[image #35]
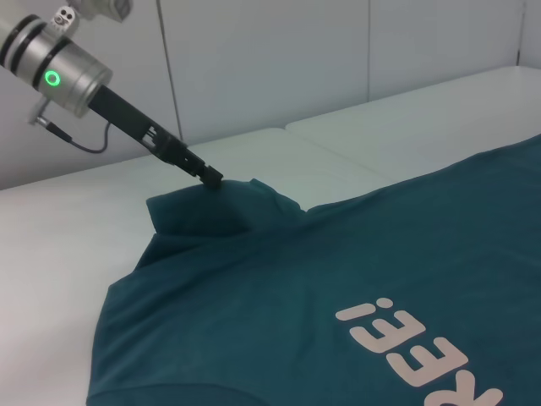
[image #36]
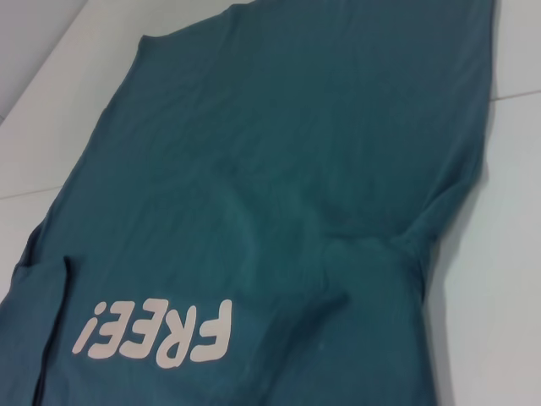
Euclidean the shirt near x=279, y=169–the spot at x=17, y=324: 0.325 metres.
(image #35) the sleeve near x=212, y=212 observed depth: 0.558 metres.
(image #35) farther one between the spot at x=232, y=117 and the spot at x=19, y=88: The spot at x=232, y=117.
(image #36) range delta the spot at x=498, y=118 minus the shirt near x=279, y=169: -0.095 metres.
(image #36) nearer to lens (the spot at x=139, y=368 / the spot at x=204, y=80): The spot at x=139, y=368.
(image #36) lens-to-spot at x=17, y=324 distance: 0.543 metres.
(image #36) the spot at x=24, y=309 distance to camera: 0.553 metres.
